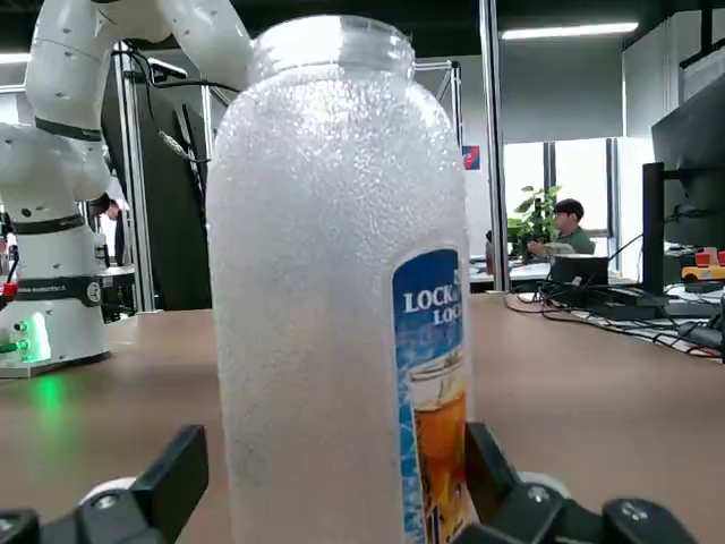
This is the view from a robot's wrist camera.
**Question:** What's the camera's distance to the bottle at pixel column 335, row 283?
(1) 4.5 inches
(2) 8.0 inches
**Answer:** (1) 4.5 inches

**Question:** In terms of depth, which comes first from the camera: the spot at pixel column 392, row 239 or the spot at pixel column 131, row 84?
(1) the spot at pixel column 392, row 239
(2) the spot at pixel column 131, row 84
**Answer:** (1) the spot at pixel column 392, row 239

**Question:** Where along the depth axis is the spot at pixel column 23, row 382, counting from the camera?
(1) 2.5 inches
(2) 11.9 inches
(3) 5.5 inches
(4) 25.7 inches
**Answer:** (4) 25.7 inches

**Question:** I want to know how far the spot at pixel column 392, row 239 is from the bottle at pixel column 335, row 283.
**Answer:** 0.8 inches.

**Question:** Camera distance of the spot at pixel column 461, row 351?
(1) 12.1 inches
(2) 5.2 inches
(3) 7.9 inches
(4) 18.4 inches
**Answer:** (2) 5.2 inches

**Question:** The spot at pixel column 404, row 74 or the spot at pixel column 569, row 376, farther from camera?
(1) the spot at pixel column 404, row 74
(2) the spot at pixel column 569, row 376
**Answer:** (2) the spot at pixel column 569, row 376

